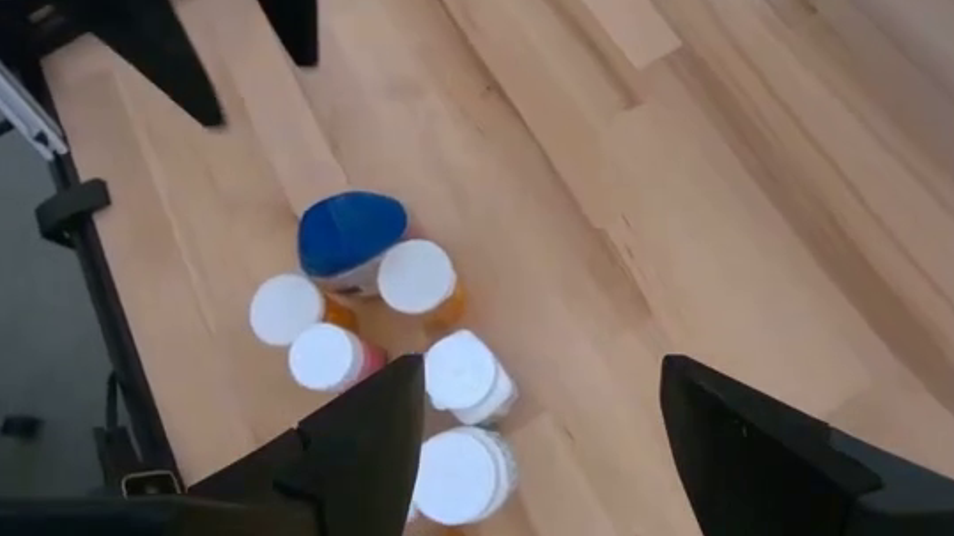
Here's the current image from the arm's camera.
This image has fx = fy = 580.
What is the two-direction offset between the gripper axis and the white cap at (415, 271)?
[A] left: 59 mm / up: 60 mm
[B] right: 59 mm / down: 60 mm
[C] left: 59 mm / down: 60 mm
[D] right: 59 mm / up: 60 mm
[C]
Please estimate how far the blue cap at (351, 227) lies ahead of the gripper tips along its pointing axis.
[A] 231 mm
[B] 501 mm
[A]
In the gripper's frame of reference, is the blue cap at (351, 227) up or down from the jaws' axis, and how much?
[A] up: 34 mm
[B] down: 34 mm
[B]
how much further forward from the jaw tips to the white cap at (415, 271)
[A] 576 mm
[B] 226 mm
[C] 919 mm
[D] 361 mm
[B]
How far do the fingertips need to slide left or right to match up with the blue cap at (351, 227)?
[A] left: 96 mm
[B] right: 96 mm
[A]
